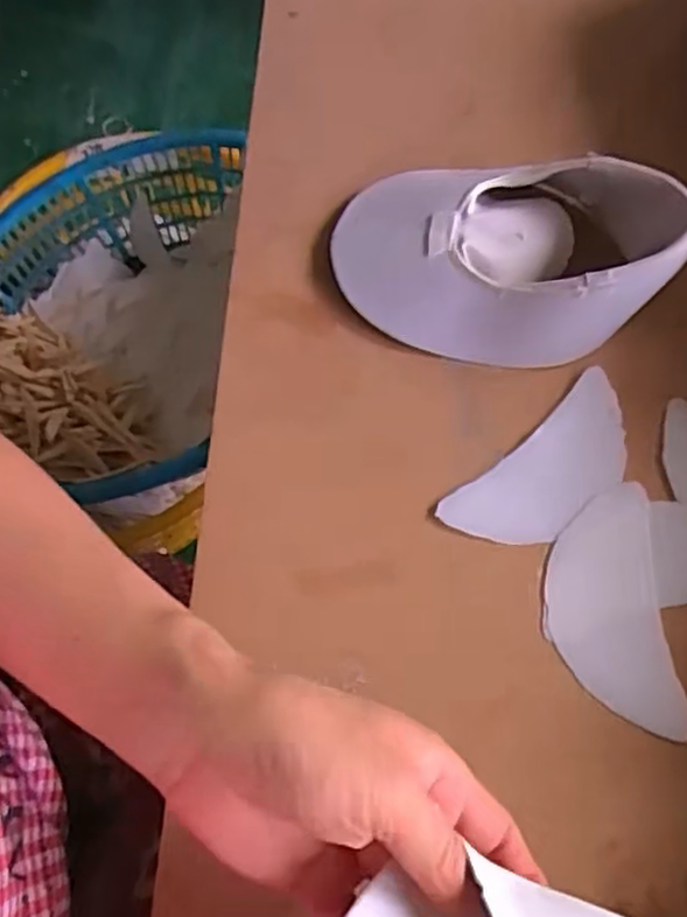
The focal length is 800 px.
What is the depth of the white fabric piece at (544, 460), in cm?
37.2
